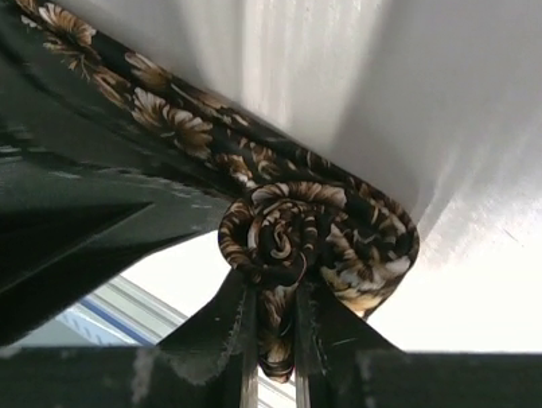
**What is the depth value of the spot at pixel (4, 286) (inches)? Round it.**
The depth is 5in.

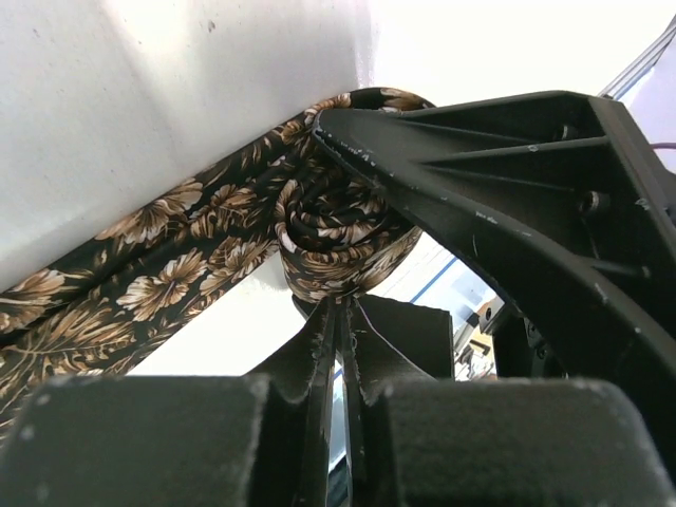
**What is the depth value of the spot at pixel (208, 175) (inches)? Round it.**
The depth is 4in.

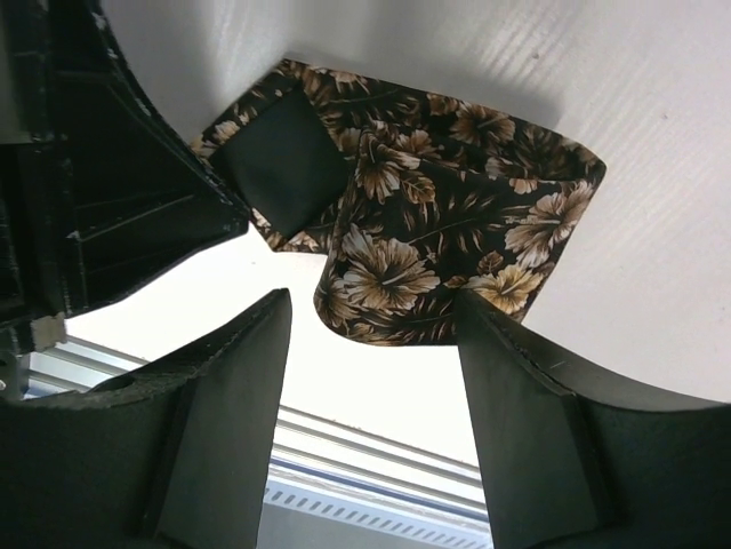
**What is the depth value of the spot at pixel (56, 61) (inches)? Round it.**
The depth is 4in.

